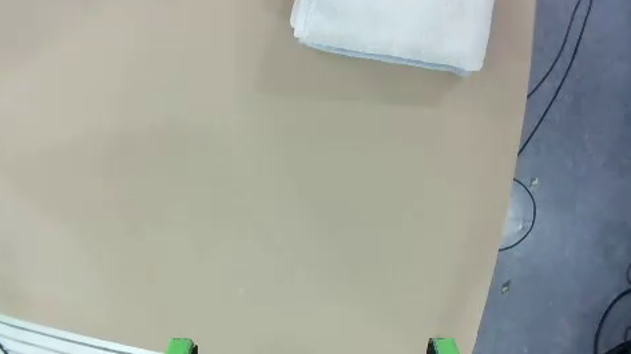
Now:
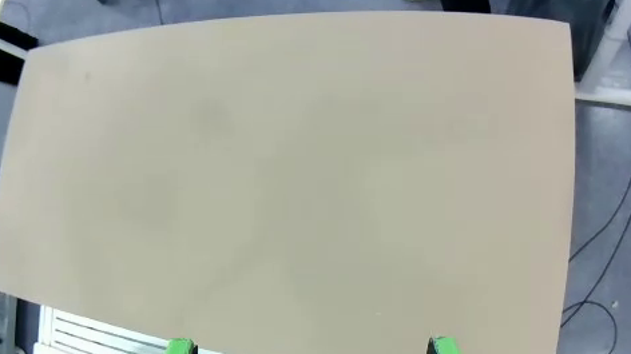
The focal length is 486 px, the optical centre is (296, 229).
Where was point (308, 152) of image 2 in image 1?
[132, 66]
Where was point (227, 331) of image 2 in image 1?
[65, 306]
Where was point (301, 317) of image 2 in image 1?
[147, 290]
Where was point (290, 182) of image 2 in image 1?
[111, 110]
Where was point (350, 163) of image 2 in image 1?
[192, 80]
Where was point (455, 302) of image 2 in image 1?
[345, 275]
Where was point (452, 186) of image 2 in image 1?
[343, 115]
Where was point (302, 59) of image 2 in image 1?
out of view
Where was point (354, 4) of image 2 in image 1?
out of view
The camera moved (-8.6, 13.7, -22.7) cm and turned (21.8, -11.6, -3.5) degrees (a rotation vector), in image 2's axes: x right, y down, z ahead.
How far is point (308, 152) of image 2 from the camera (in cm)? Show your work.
Same point in image 1: (132, 66)
Lens distortion: too large to triangulate
Estimated depth ≈ 76.9 cm
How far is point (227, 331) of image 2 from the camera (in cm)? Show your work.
Same point in image 1: (65, 306)
Lens distortion: too large to triangulate
Estimated depth ≈ 78.4 cm
